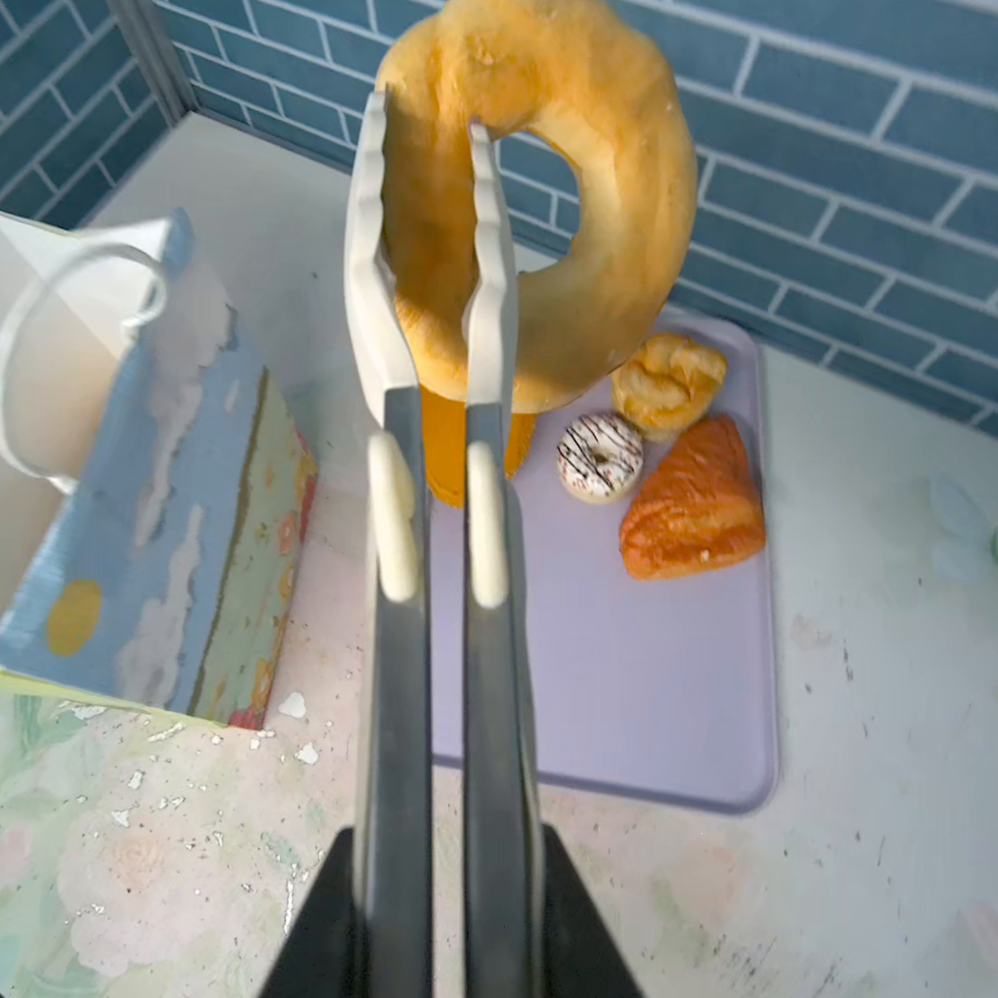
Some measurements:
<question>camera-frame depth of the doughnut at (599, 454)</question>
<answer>48.8 cm</answer>
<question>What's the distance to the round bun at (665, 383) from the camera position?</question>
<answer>48.2 cm</answer>
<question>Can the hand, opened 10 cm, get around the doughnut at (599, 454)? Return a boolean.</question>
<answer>true</answer>
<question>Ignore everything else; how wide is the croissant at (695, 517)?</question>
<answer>9.6 cm</answer>
